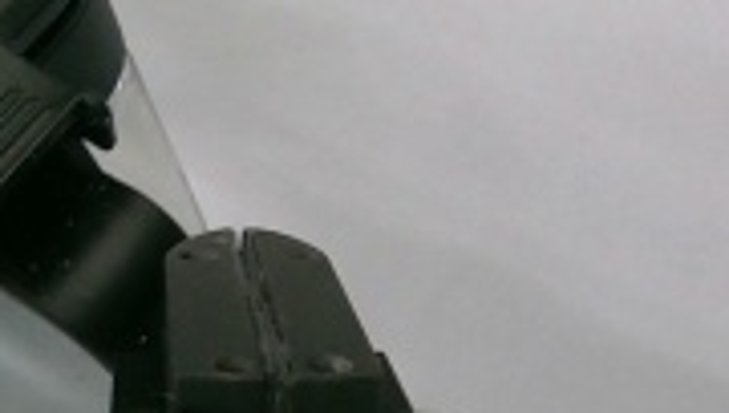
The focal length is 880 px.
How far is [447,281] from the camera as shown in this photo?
175 millimetres

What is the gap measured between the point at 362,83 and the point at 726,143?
0.073m

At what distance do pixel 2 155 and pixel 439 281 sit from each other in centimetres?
10.4

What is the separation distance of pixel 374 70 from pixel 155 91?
5.3cm

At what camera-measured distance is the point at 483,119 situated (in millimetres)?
198

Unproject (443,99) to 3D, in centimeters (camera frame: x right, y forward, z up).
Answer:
(1.6, 20.2, 2.3)

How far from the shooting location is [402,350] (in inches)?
6.59

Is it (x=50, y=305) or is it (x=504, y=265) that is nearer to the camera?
(x=50, y=305)

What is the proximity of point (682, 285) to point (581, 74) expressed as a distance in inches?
2.09

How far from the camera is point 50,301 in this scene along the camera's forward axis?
0.264 feet

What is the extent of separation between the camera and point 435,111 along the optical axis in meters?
0.200

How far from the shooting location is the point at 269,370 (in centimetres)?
7.7

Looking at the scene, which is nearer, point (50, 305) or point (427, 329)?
point (50, 305)

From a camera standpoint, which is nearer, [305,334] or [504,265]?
[305,334]

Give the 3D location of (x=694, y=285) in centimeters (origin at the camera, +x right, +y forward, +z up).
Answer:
(5.6, 17.0, -1.4)

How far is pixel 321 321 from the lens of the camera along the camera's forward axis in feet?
0.279

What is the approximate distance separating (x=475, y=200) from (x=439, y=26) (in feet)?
0.166

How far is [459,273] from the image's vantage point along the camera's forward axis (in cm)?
17.6

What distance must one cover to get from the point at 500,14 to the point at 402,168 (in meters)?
0.048

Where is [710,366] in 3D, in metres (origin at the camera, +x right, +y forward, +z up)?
(0.056, 0.161, -0.027)

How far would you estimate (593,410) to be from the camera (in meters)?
0.158
